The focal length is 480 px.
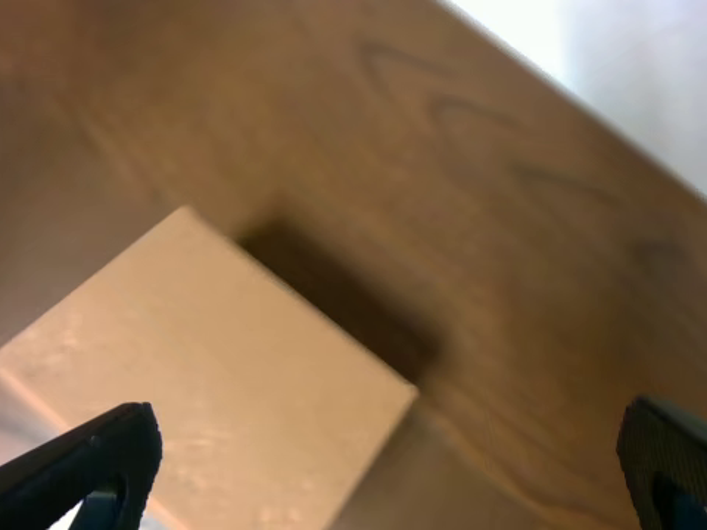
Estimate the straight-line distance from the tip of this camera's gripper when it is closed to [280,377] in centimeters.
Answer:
21.0

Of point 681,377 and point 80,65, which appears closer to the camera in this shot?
point 681,377

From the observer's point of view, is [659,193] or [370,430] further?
[659,193]

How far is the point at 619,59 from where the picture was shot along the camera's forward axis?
0.407 meters

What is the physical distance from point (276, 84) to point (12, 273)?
27.9 centimetres

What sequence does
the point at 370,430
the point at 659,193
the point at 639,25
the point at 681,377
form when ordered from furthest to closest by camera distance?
1. the point at 659,193
2. the point at 681,377
3. the point at 639,25
4. the point at 370,430

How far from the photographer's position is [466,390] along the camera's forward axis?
1.309 ft

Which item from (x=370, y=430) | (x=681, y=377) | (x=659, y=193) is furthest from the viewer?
(x=659, y=193)

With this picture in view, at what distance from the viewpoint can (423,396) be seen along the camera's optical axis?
15.60 inches

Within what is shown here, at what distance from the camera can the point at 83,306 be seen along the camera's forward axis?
0.981 feet

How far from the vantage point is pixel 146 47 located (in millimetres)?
467

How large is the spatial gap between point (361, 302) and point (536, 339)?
158 millimetres

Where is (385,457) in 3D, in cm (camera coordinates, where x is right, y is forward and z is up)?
(2.6, 38.4, -15.5)

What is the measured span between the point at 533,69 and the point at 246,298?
0.379 meters

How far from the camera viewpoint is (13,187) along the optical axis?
428 mm

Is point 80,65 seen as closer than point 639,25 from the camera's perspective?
No

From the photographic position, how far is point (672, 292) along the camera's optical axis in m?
0.427

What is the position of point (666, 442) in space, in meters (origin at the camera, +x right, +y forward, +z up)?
(0.052, 0.076, -0.030)

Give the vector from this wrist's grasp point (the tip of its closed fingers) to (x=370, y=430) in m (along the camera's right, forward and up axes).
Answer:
(0.005, 0.194, -0.066)

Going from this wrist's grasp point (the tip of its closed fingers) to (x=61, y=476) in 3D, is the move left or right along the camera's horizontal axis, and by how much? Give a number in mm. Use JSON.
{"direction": "left", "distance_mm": 49}

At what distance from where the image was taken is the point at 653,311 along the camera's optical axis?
0.422 meters

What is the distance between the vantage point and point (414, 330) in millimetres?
410

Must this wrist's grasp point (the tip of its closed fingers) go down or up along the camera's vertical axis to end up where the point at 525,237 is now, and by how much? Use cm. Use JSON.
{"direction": "up", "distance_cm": 6.0}

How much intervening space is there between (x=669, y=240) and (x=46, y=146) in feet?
1.913

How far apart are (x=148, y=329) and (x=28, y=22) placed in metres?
0.366

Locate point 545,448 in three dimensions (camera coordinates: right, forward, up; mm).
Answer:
(161, 389, -154)

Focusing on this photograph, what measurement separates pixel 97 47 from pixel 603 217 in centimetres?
50.8
